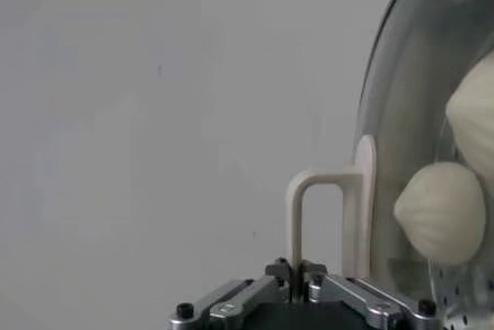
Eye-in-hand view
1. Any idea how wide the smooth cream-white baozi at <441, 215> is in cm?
Close to 6.0 cm.
